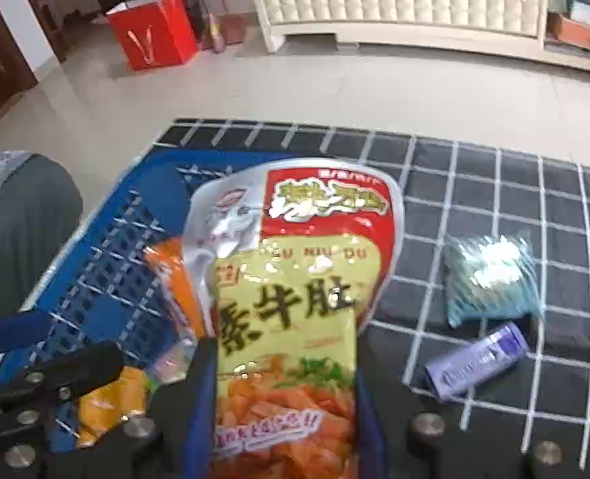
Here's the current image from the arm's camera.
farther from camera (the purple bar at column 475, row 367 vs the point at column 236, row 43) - the point at column 236, row 43
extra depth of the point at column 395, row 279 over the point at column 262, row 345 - 239 millimetres
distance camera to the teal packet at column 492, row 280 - 288 millimetres
